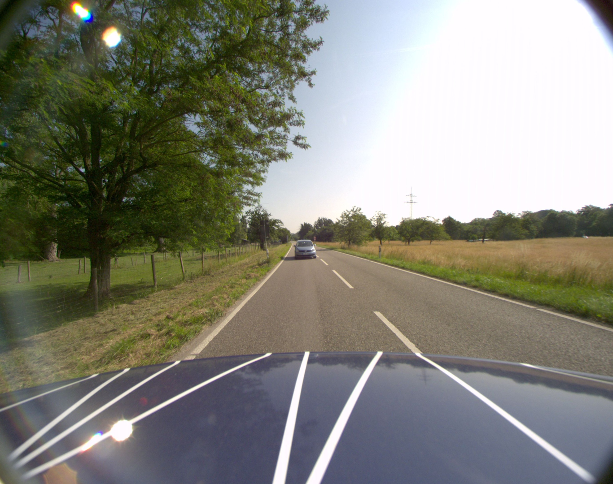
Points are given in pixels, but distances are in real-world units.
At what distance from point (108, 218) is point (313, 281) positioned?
7.95m

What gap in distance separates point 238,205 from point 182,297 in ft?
13.4

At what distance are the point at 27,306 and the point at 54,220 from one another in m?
4.68

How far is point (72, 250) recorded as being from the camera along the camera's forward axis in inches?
357

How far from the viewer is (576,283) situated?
556 cm

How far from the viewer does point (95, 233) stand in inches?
326

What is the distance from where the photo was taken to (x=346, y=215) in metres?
32.6

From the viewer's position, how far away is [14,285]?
15.5 meters

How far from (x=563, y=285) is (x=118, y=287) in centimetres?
1902

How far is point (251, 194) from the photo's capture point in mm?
11324

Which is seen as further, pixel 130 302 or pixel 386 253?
pixel 386 253

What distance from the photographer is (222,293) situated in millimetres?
6688

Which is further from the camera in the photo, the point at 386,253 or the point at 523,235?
the point at 523,235

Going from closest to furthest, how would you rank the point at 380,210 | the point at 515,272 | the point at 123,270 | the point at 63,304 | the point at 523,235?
the point at 515,272
the point at 63,304
the point at 123,270
the point at 380,210
the point at 523,235

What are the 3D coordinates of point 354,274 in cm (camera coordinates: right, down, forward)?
(206, 135, 959)

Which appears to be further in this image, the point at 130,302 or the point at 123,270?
the point at 123,270

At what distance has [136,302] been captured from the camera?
7.68 metres

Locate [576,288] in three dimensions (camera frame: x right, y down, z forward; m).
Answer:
(6.95, 1.15, 5.58)

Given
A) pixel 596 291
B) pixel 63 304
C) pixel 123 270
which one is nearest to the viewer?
pixel 596 291

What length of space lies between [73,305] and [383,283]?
12209mm

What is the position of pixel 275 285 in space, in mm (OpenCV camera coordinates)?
(-1227, 1557, 8251)

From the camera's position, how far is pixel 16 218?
3923 mm

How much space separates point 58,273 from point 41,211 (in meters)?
22.8
